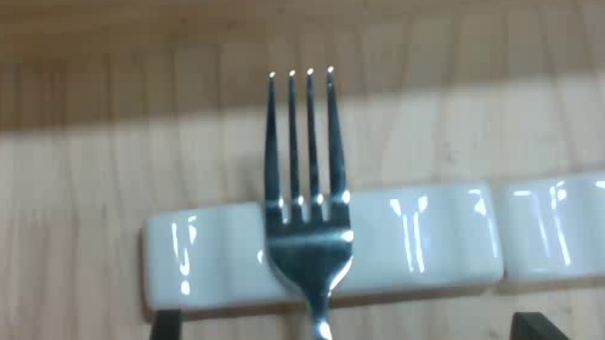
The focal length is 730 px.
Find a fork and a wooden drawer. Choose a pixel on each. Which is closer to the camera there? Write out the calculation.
Fork: pixel (307, 234), depth ≈ 23.7 cm
Wooden drawer: pixel (45, 83), depth ≈ 27.7 cm
Comparison: 23.7 < 27.7
Closer to the camera: fork
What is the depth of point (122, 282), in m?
0.251
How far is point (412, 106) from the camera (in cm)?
26.1
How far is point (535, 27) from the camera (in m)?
0.265
